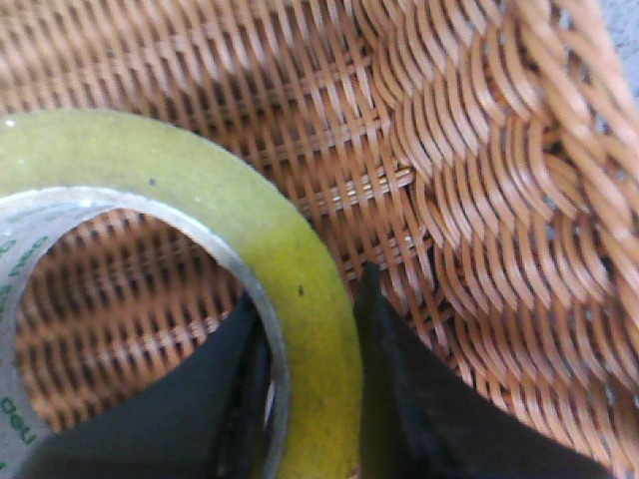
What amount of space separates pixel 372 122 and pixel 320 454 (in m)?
0.10

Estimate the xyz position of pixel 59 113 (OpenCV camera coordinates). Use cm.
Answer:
(-5.0, -2.0, 9.5)

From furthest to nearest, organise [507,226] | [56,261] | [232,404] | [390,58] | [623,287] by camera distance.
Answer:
[56,261], [390,58], [507,226], [623,287], [232,404]

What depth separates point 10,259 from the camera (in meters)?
0.13

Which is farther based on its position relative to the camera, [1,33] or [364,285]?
[1,33]

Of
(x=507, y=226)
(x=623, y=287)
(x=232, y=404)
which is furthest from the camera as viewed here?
(x=507, y=226)

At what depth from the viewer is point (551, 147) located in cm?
10.9

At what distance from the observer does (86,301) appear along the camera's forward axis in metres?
0.17

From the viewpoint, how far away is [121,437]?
0.06 meters

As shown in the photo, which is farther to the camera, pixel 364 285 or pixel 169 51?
pixel 169 51

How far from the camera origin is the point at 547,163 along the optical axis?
107 millimetres

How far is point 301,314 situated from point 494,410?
1.57 inches

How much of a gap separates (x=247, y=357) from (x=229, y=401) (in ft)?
0.06

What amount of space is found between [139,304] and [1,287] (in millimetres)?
44

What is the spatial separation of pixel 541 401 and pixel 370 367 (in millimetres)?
63

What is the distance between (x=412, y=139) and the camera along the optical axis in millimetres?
146

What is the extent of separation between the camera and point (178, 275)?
0.17 meters

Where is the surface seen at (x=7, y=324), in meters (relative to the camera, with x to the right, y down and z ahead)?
(-0.090, 0.031, 0.141)

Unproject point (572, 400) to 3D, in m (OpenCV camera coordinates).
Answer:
(0.062, 0.045, 0.122)

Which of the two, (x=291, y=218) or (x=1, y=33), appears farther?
(x=1, y=33)

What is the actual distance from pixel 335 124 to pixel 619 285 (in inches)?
3.67

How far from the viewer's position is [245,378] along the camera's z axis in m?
0.08

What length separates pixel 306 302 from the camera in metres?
0.10
